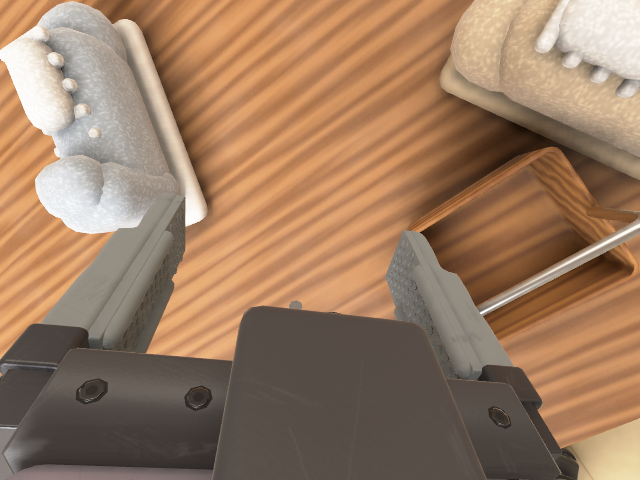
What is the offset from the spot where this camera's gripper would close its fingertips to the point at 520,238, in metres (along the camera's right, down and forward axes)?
(0.160, -0.001, 0.098)

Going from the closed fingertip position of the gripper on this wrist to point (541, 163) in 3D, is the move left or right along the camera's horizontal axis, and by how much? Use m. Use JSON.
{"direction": "right", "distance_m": 0.156}

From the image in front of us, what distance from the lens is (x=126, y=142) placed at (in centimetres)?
24.3

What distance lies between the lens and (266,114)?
289 mm

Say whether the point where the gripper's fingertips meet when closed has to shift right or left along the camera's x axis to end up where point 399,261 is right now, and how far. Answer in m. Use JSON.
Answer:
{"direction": "right", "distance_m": 0.047}

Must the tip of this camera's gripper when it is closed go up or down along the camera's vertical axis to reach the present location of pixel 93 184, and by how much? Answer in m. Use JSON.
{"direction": "up", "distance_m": 0.034}

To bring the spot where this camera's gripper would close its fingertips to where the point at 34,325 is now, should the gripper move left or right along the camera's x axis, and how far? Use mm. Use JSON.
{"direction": "left", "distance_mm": 52}

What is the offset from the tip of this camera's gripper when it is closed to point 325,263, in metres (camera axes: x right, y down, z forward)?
(0.016, 0.020, 0.138)

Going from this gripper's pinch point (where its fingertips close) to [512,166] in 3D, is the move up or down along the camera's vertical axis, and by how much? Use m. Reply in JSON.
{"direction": "up", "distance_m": 0.045}

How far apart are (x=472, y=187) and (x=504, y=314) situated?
92 mm

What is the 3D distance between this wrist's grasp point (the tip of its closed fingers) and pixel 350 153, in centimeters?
14.3

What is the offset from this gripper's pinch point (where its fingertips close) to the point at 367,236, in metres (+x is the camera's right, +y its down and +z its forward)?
(0.050, -0.003, 0.127)

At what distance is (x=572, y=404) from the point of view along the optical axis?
0.877 feet

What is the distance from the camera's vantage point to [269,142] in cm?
29.2

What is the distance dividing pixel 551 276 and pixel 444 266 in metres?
0.112

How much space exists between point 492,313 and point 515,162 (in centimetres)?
10.9

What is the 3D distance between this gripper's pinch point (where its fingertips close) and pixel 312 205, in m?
0.137

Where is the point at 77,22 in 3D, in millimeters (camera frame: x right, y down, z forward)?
(-172, -155, 247)

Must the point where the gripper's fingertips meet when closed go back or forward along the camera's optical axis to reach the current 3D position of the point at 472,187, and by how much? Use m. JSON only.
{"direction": "forward", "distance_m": 0.082}

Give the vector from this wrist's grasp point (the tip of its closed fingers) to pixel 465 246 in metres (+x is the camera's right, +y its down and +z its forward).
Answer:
(0.123, 0.005, 0.108)
